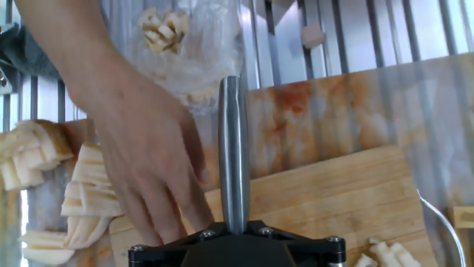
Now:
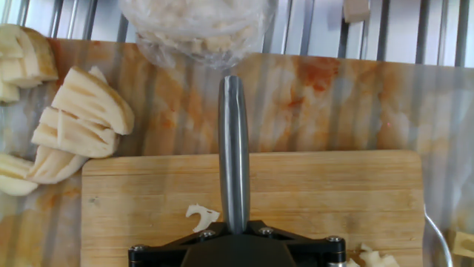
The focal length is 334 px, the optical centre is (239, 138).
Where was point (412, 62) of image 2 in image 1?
[374, 67]
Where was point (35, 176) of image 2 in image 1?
[70, 244]
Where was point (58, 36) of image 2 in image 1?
[67, 120]
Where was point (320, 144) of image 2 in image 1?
[310, 158]
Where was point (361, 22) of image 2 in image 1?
[320, 45]
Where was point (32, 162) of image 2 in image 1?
[65, 232]
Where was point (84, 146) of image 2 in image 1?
[106, 208]
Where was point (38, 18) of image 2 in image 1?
[48, 110]
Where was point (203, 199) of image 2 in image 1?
hidden
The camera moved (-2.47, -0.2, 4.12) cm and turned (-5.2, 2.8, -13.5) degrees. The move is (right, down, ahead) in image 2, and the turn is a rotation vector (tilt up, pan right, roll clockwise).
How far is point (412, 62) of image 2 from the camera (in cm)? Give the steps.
In image 1: (374, 67)
Lens distortion: small
Without the rotation = (374, 67) rotated by (5.2, -2.8, 13.5) degrees = (374, 69)
Shift in x = 374 − 412 = -38 px
Pixels from centre = 374 − 239 = 135 px
Depth = (focal length × move right − pixels from centre × move ahead) ÷ shift = (334 × (-2.47) − 135 × 4.12) ÷ (-38) = (-824.98 − 556.2) ÷ (-38) = -1381.18 ÷ (-38) = 36.3 cm
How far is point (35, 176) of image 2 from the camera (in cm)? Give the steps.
In image 1: (70, 244)
Lens distortion: small
Without the rotation = (70, 244) rotated by (5.2, -2.8, 13.5) degrees = (36, 170)
Shift in y = 170 − 176 = -6 px, too small to triangulate
Estimated depth ≈ 33.1 cm
